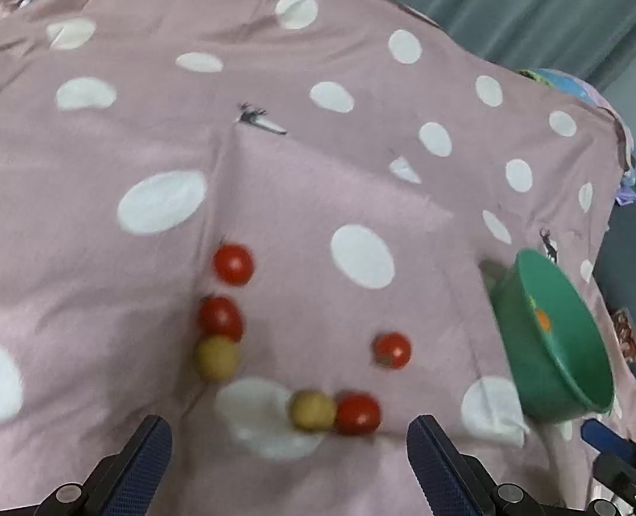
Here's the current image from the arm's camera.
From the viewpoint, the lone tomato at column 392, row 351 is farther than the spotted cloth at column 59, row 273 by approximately 70 mm.
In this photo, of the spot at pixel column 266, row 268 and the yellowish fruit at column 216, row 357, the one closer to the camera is the yellowish fruit at column 216, row 357.
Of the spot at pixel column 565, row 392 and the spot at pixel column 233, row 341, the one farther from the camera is the spot at pixel column 565, row 392.
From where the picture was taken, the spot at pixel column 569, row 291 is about 401 mm away.
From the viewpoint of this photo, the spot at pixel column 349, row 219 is 358 mm away.
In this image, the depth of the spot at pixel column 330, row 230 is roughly 337 mm.
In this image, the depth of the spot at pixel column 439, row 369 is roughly 286 mm.
